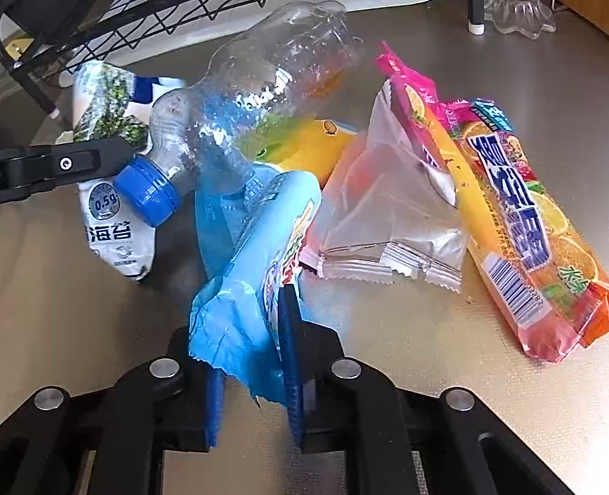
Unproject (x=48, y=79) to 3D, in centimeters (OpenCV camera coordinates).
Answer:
(-25.9, -16.9, 29.0)

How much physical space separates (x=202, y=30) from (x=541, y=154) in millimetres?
244

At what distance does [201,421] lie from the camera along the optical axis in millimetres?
70

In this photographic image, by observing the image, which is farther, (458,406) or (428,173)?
(428,173)

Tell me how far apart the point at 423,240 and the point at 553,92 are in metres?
0.154

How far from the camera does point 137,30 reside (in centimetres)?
26.6

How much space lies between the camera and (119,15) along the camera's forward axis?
204mm

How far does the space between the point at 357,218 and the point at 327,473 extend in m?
0.101

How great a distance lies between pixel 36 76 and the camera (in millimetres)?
271

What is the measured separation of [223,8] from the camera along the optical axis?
22.4 cm

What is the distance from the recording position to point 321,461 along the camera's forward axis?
132mm

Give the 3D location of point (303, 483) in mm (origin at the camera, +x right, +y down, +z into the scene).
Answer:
(3, 94, 129)

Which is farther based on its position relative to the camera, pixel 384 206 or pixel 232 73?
pixel 232 73

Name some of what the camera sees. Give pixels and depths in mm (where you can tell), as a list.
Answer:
- blue wrapper (251, 281)
- orange wrapper (526, 238): 132 mm
- blue cap (147, 191): 142 mm
- clear wrapper (379, 220)

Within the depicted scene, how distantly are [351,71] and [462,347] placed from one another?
6.92 inches

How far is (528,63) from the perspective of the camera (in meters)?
0.193

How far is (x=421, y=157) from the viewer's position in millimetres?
131

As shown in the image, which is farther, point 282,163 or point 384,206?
point 282,163
